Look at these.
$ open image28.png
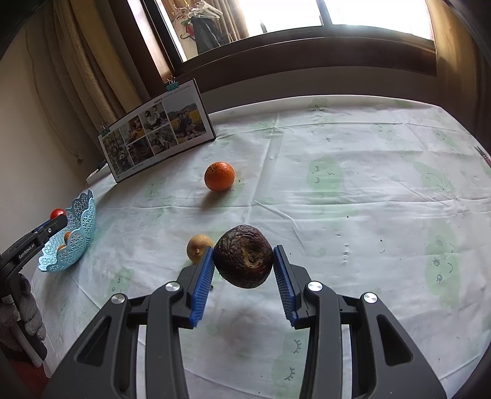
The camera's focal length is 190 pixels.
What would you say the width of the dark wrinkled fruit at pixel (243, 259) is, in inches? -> To grasp the dark wrinkled fruit at pixel (243, 259), the gripper must open about 1.4 inches.
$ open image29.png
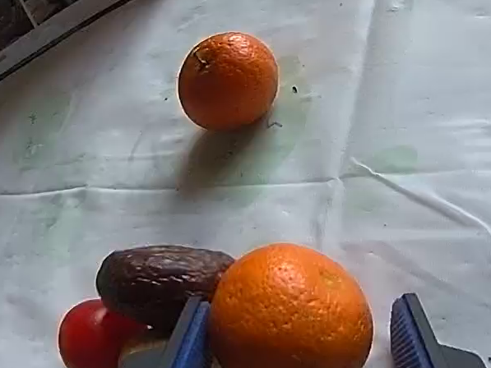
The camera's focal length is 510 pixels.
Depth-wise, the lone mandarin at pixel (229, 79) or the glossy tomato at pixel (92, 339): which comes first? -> Checking the lone mandarin at pixel (229, 79) against the glossy tomato at pixel (92, 339), the one with less depth is the glossy tomato.
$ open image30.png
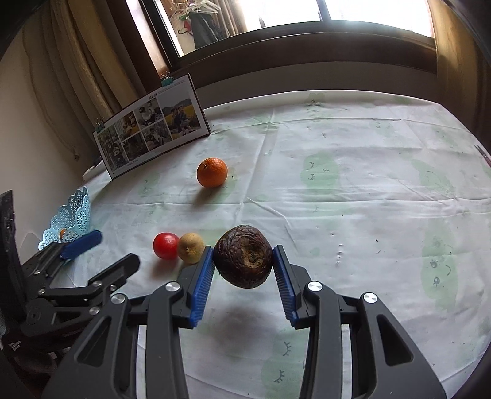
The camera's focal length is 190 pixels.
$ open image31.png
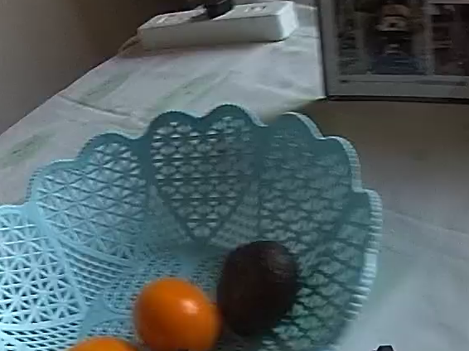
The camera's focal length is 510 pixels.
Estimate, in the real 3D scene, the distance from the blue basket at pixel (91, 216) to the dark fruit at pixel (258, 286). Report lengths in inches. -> The blue basket at pixel (91, 216) and the dark fruit at pixel (258, 286) sit about 5.1 inches from each other.
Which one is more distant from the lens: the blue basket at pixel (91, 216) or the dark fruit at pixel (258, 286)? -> Of the blue basket at pixel (91, 216) and the dark fruit at pixel (258, 286), the more distant from the viewpoint is the blue basket.
